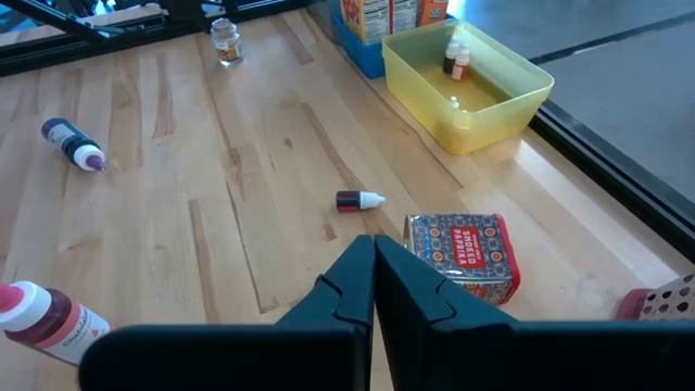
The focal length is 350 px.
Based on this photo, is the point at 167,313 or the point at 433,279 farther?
the point at 167,313

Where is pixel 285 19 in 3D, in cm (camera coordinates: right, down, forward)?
(-11.1, -33.0, 65.5)

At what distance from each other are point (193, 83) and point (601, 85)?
2102 millimetres

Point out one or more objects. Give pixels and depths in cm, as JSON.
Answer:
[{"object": "patterned tin", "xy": [465, 252], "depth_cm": 27.6}]

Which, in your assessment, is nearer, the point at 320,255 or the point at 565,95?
the point at 320,255

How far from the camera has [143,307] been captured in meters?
0.307

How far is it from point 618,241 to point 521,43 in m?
2.238

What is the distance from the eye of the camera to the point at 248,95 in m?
0.504

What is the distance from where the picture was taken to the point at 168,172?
41.4 centimetres

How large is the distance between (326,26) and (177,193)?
39.7cm

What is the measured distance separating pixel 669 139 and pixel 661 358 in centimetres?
209.4

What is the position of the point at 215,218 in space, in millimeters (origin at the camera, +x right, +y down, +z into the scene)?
(-134, 24, 365)

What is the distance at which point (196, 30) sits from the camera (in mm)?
641

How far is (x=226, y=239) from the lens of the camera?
0.349m

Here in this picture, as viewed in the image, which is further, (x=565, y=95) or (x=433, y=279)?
(x=565, y=95)

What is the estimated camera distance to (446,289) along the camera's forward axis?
7.1cm

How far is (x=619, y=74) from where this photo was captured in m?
1.897

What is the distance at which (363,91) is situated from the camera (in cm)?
49.2
